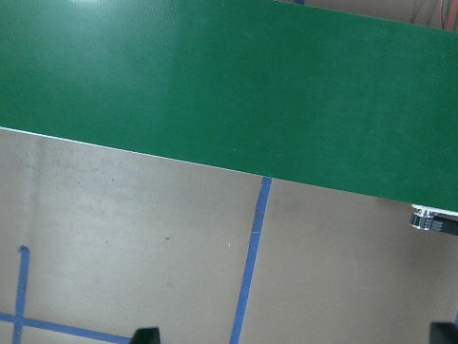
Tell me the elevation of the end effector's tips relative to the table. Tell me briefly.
The drop is 31.0 centimetres.

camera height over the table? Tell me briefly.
The camera is at 45.8 centimetres.

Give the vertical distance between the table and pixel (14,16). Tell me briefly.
It's 7.1 centimetres up.

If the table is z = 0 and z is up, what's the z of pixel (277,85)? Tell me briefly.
It's 7.2 centimetres up.

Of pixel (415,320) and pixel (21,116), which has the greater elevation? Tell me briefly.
Pixel (21,116) is higher.

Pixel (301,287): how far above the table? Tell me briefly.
Its height is 0.0 centimetres.

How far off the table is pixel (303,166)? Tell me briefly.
Its height is 7.3 centimetres.

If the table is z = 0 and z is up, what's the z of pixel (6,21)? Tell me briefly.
It's 7.1 centimetres up.

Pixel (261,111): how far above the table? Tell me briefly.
Its height is 7.2 centimetres.

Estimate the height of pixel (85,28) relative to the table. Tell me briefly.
It's 7.1 centimetres up.

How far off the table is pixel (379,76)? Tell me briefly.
It's 7.3 centimetres up.

